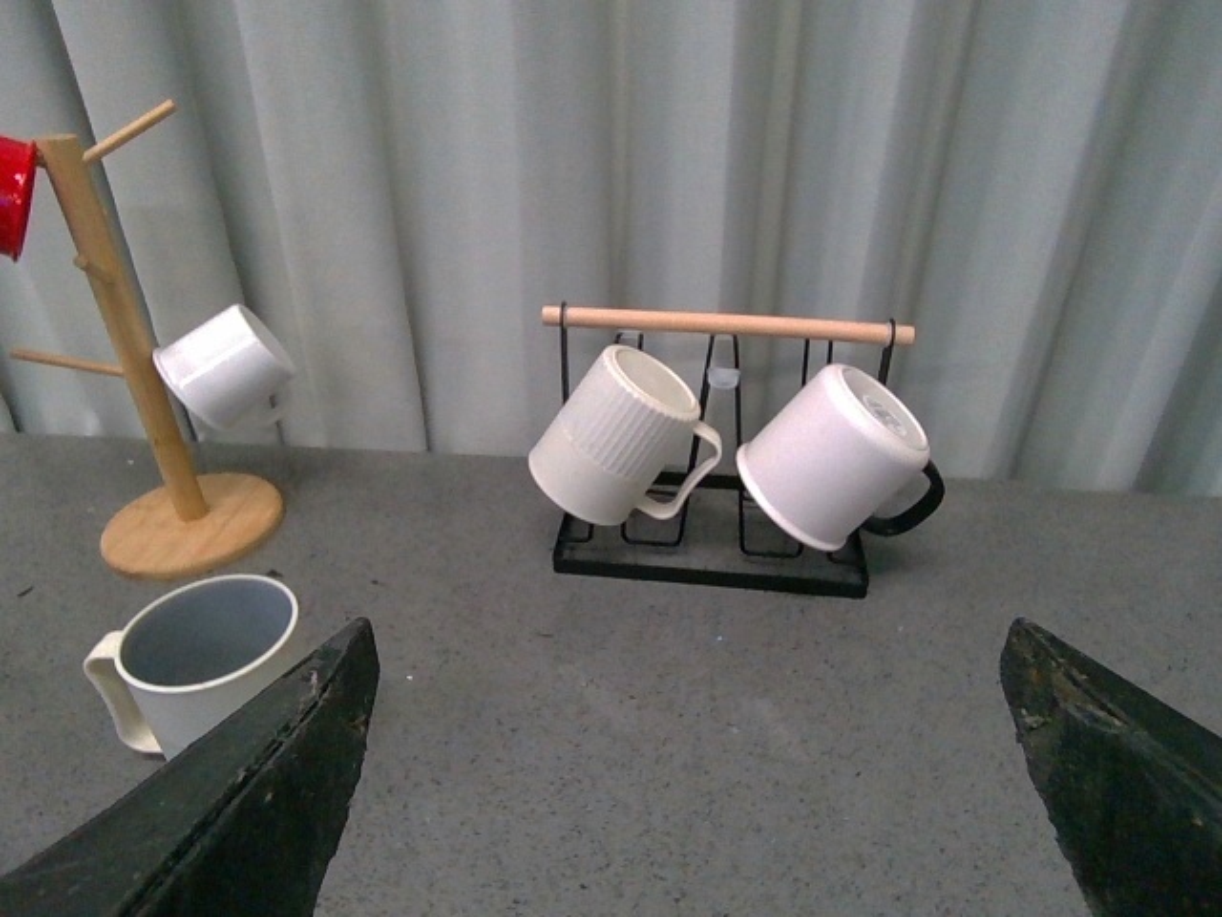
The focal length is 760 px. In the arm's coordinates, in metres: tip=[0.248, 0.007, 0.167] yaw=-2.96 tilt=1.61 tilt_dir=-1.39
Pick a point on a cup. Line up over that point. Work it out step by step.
Cup: at (631, 415)
Where the gripper would land: below the image
Gap right in the image ≈ -0.002 m
Gap up in the image ≈ 0.351 m
Image right, in the arm's axes = (cos(yaw), sin(yaw)) = (cos(-2.96), sin(-2.96)) = (-0.984, -0.181)
Image up, in the arm's axes = (-sin(yaw), cos(yaw)) = (0.181, -0.984)
Move = gap right * image right + gap up * image up = -0.002 * (-0.984, -0.181) + 0.351 * (0.181, -0.984) = (0.065, -0.345) m
Target = tip + move = (0.248, 0.007) + (0.065, -0.345) = (0.313, -0.338) m
Length of the move = sqrt(0.065^2 + (-0.345)^2) = 0.351 m
Lined up already (within 0.02 m)? 0.351 >= 0.02, so no
